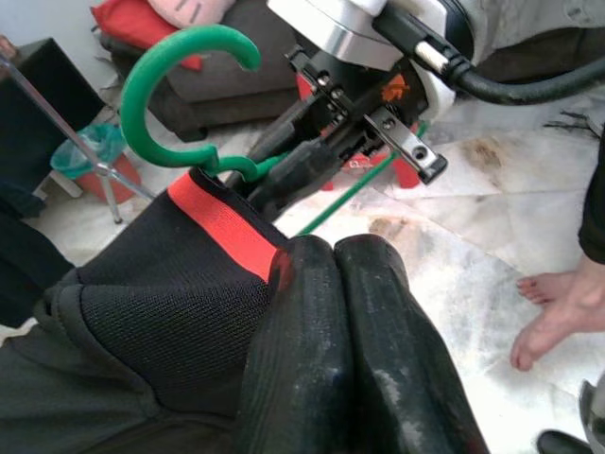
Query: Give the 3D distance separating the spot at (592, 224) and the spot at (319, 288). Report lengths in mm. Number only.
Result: 702
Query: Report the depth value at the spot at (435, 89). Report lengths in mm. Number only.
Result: 162
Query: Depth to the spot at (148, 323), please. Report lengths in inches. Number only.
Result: 4.2
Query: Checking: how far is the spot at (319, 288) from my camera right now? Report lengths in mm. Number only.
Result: 66
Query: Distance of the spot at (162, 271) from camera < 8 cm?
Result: nope
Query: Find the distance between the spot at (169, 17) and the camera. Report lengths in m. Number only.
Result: 1.197
